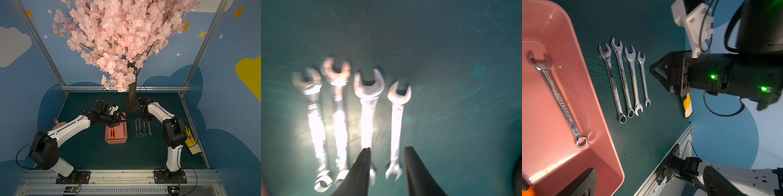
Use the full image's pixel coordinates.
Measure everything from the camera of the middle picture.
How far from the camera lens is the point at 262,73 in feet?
0.365

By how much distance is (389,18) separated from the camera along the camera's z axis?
0.120 meters

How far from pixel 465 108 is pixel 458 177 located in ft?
0.410

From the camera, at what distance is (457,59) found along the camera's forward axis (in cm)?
14.7

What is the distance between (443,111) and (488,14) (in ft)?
0.400

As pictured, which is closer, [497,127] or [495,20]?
[495,20]

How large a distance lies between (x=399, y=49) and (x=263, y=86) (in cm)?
16.2

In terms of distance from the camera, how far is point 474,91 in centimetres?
16.4

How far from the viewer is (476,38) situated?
14.3 cm

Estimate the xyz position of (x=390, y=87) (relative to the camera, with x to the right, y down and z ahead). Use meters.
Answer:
(-0.002, -0.013, 0.141)

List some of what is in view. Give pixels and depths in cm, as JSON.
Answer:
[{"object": "smallest wrench", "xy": [397, 129], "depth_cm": 16.0}]

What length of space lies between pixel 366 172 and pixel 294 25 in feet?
0.487

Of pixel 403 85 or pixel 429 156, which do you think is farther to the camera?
pixel 429 156

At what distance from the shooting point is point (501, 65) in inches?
6.31

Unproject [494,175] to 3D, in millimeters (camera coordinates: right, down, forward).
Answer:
(194, 136, 224)

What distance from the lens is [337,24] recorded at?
112 millimetres

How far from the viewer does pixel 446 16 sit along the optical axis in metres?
0.130

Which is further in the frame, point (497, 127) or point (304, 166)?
point (497, 127)
